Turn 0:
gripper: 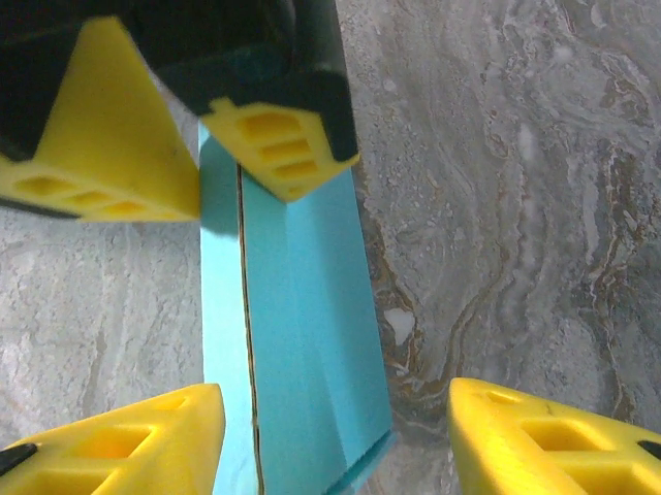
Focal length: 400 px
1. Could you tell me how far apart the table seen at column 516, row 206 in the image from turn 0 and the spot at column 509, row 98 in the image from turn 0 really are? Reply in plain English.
It's about 97 millimeters.
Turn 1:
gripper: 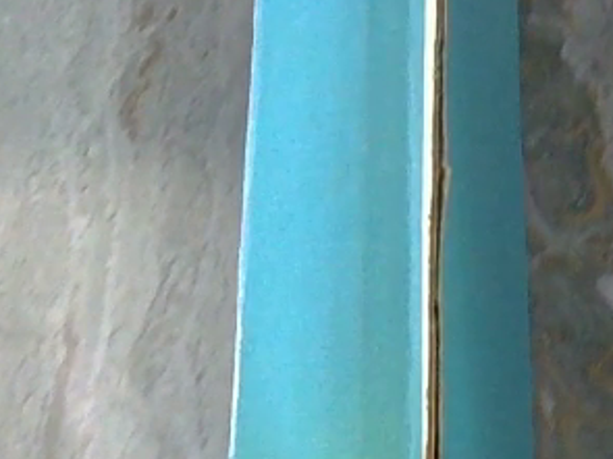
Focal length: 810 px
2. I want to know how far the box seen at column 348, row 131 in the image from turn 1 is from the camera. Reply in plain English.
I'd estimate 107 millimeters.
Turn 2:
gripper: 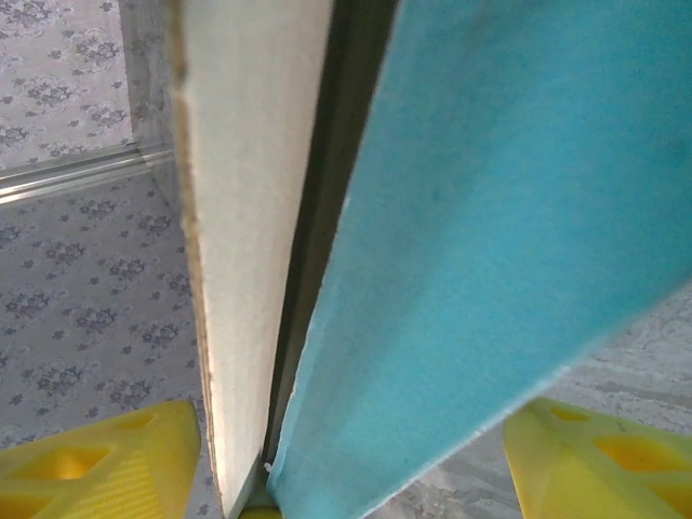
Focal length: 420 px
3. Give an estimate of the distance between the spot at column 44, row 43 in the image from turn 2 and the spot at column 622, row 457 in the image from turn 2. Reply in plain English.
It's about 652 millimeters.
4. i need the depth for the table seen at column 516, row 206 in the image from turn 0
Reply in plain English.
About 289 millimeters from the camera.
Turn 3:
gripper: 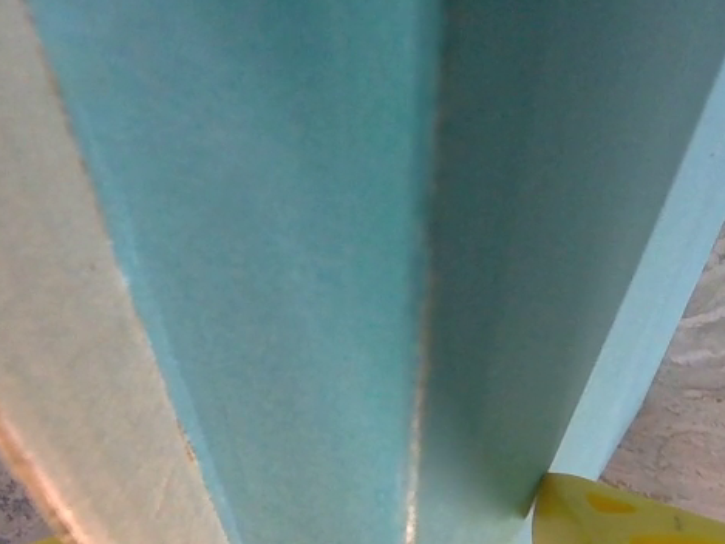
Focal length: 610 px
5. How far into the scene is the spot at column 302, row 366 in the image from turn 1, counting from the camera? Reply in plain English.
Looks like 102 millimeters.
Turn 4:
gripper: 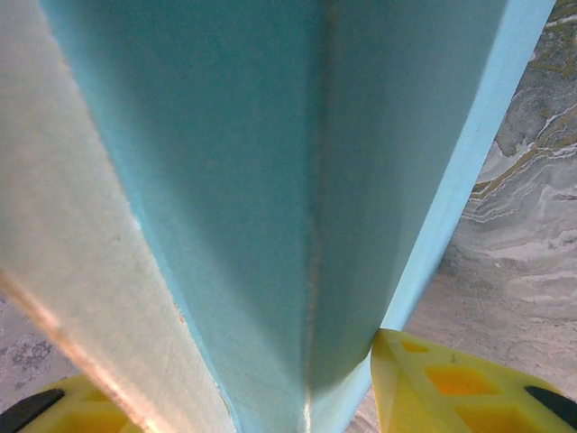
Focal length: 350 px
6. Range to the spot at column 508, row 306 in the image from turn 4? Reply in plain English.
It's 172 millimeters away.
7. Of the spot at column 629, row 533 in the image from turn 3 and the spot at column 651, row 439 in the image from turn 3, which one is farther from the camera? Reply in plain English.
The spot at column 651, row 439 in the image from turn 3.
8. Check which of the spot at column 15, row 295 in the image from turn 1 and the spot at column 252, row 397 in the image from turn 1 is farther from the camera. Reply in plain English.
The spot at column 15, row 295 in the image from turn 1 is further.
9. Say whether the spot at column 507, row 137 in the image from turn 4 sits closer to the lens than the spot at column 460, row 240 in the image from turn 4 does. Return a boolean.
true
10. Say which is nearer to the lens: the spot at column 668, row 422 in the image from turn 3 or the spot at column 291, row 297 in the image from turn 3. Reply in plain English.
The spot at column 291, row 297 in the image from turn 3 is closer.
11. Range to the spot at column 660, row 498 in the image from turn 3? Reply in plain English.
About 203 millimeters.
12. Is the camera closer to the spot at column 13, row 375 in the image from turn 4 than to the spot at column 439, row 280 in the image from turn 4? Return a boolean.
false
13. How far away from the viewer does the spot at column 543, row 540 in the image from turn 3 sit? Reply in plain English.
Close to 87 millimeters.
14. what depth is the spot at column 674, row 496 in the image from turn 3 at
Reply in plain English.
198 millimeters, roughly.
